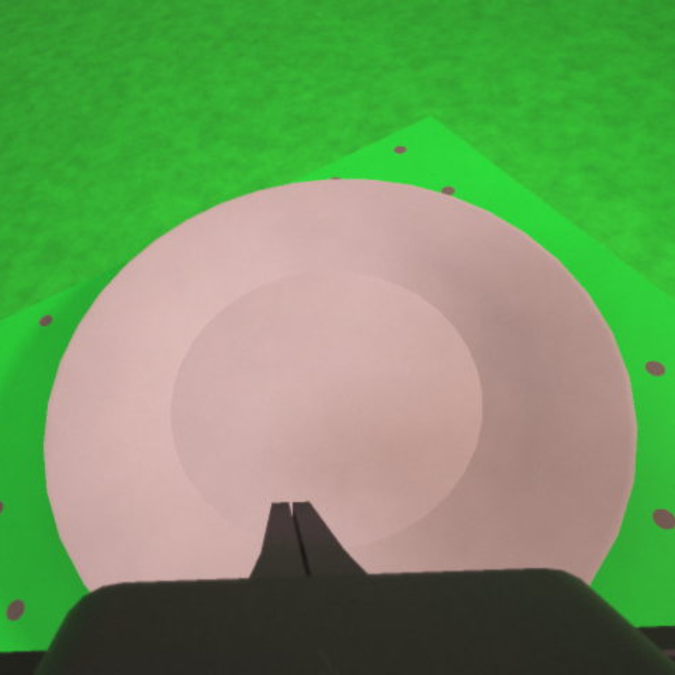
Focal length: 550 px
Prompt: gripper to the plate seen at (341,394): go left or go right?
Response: Right.

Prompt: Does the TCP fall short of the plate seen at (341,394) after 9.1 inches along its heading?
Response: No.

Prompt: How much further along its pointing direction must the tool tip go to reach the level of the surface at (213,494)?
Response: 10.3 centimetres.

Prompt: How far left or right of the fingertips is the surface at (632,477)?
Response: Right by 13.4 centimetres.

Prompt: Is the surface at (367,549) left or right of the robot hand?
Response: Right.

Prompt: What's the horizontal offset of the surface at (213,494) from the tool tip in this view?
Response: Left by 2.7 centimetres.

